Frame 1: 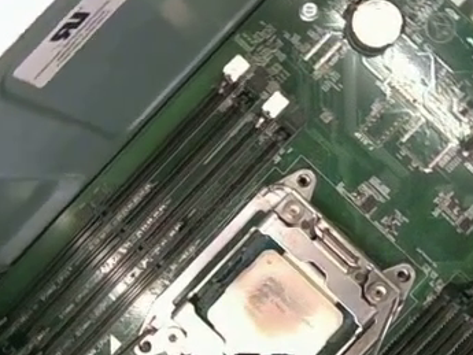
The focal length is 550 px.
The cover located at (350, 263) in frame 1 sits 21.7cm from the camera.
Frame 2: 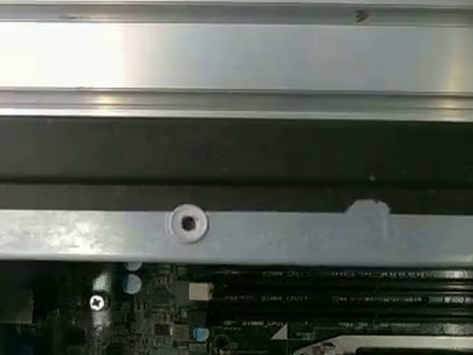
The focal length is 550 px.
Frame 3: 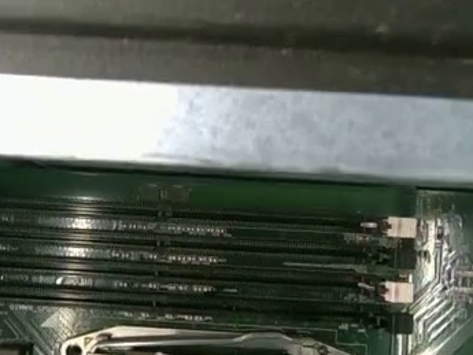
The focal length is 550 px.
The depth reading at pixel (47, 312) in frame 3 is 18.8cm.
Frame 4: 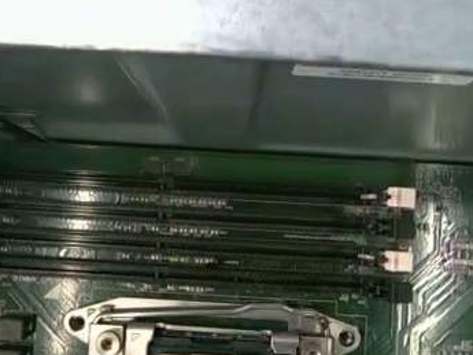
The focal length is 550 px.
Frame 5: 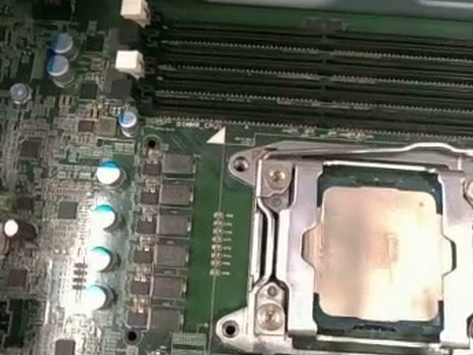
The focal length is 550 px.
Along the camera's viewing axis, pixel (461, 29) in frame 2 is 25.1cm out.
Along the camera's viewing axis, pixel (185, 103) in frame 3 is 4.3cm out.
